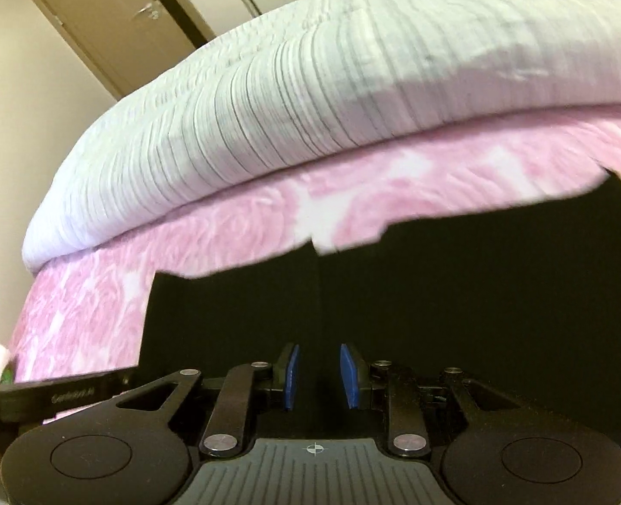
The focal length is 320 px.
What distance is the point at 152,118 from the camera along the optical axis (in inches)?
14.26

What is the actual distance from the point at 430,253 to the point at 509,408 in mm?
138

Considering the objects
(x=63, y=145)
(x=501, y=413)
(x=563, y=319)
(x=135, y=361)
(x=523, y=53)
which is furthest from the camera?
(x=63, y=145)

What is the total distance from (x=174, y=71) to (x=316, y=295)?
1.983ft

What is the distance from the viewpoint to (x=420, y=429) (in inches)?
2.29

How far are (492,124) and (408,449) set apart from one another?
270 mm

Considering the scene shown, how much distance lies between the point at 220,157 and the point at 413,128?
19.7cm

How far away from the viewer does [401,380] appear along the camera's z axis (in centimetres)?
8.4

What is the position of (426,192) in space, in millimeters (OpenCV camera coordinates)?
(85, -45, 222)

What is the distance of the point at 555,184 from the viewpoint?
172 millimetres

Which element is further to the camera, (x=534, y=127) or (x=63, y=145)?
(x=63, y=145)

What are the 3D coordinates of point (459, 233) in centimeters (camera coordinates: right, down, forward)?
(9.6, -1.3, 19.0)

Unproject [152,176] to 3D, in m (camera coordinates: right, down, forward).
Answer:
(-0.195, -0.096, 0.354)

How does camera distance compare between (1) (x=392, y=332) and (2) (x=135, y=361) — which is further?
(2) (x=135, y=361)

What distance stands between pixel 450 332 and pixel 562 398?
76 millimetres

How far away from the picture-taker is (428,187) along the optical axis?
0.734 feet

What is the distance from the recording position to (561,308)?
5.21 inches

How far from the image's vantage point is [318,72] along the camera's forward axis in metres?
0.249

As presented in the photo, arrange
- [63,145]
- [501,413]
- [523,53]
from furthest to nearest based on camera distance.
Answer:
[63,145] > [523,53] > [501,413]

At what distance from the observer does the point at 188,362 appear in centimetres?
21.0

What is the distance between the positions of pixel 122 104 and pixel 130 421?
0.806 metres

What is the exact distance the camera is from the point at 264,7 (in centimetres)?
132.7

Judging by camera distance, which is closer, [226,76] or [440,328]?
[440,328]
